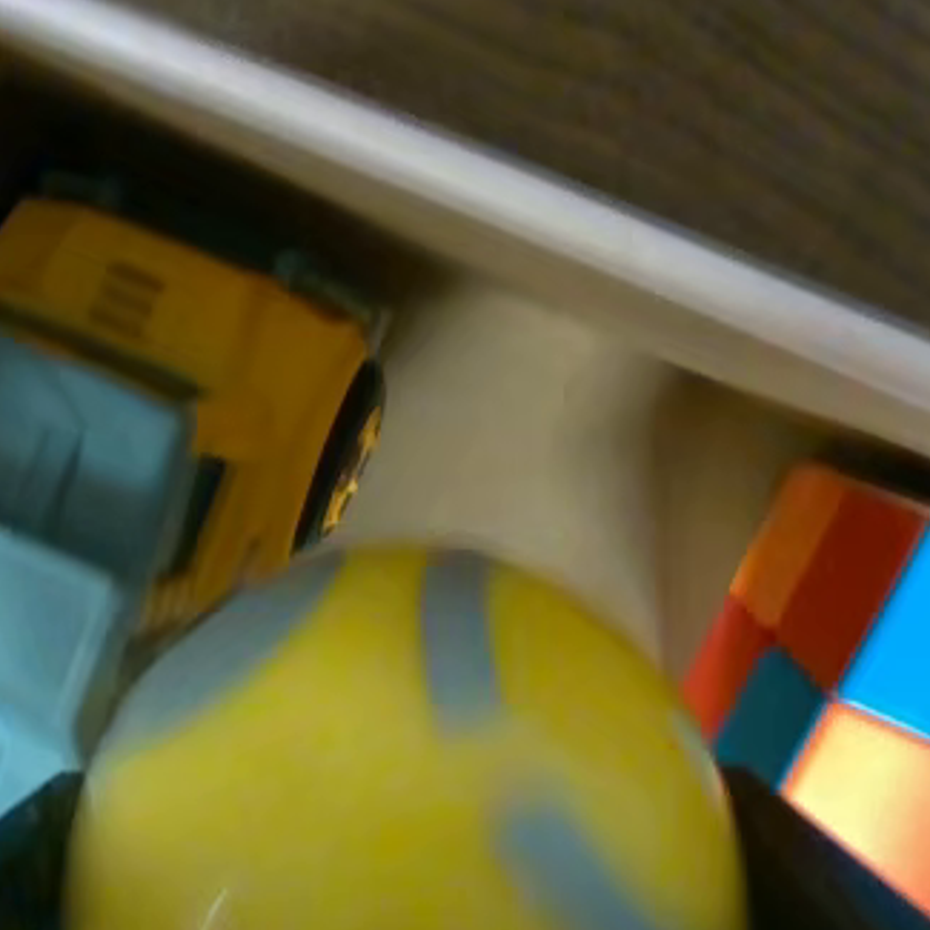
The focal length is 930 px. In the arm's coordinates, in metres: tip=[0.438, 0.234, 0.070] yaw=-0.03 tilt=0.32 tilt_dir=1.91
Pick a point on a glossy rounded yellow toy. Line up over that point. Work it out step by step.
Glossy rounded yellow toy: at (402, 816)
Where the gripper would land: (424, 619)
Gap right in the image ≈ 0.005 m (measured parallel to the ground, though from here the point appears left of the landing spot)
Gap up in the image ≈ 0.014 m (measured parallel to the ground, though from here the point appears below the landing spot)
Image right, in the arm's axes = (cos(yaw), sin(yaw)) = (cos(-0.03), sin(-0.03)) = (1.000, -0.030)
Image up, in the arm's axes = (-sin(yaw), cos(yaw)) = (0.030, 1.000)
Move = gap right × image right + gap up × image up = 0.005 × (1.000, -0.030) + 0.014 × (0.030, 1.000) = (0.005, 0.014) m
Goal = tip + move = (0.438, 0.234) + (0.005, 0.014) = (0.443, 0.248) m
Distance to move = √(0.005² + 0.014²) = 0.015 m
Lined up to begin with (within 0.02 m)? 0.015 < 0.02, so yes
